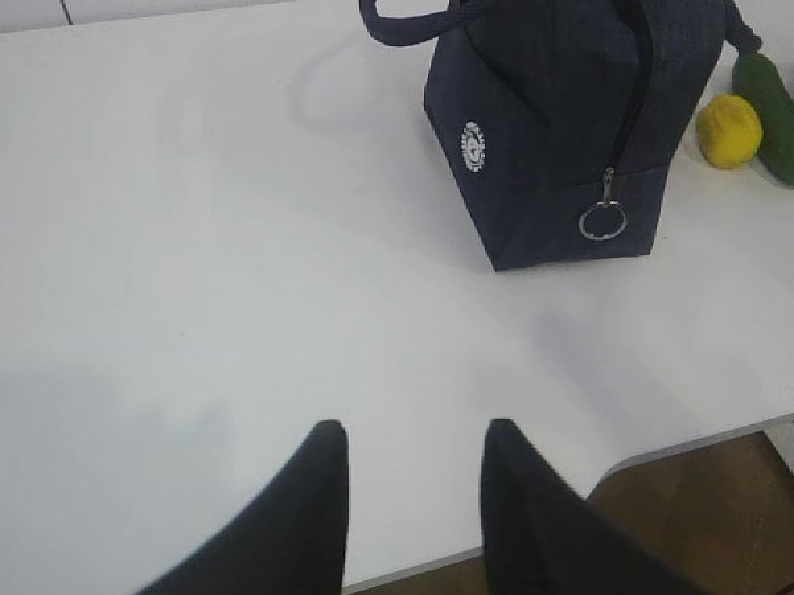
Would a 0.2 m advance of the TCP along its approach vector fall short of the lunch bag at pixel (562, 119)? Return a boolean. True
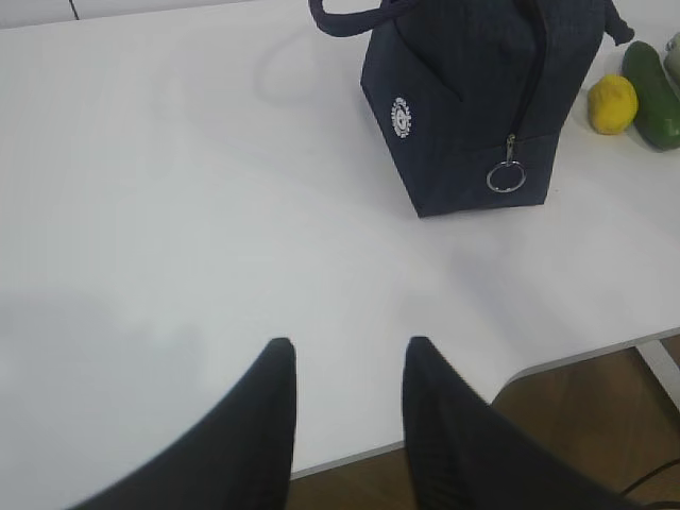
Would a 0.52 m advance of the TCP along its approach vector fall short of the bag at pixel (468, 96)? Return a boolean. False
